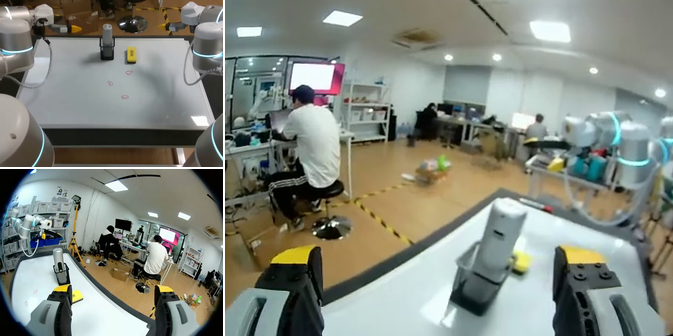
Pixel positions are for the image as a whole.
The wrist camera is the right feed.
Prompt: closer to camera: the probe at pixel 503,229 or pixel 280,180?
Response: the probe at pixel 503,229

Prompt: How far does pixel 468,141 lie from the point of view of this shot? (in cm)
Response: 501.6 cm

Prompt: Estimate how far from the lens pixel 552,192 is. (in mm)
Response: 2997 mm

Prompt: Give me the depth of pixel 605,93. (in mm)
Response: 3297 mm

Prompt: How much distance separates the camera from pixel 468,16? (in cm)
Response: 246.3 cm

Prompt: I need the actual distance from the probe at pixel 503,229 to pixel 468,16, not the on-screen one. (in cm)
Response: 332.6 cm

